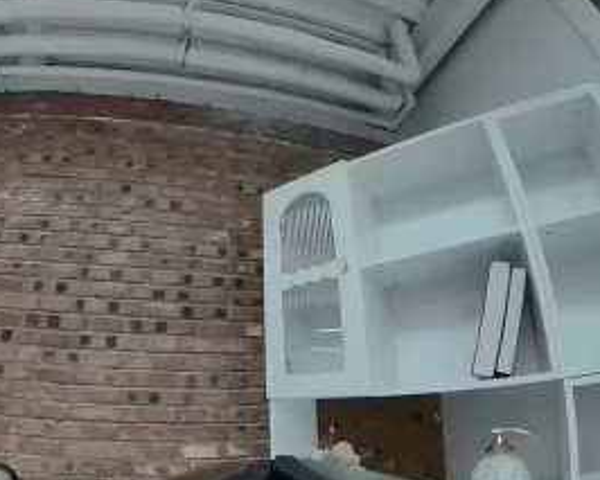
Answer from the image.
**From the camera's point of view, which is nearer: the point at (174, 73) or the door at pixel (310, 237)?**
door at pixel (310, 237)

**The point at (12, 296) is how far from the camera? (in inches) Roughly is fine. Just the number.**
36

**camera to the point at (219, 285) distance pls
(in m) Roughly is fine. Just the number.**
1.21

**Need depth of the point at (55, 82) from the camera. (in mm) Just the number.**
1303

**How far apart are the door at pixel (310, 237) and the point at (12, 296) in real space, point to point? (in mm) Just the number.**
1017

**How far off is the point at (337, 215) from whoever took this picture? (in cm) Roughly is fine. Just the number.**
94

